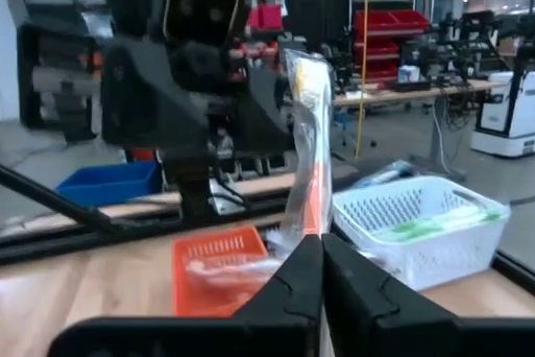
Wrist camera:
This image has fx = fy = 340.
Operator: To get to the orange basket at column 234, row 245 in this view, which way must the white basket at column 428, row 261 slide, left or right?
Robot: left
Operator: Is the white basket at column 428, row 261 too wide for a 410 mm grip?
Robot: No
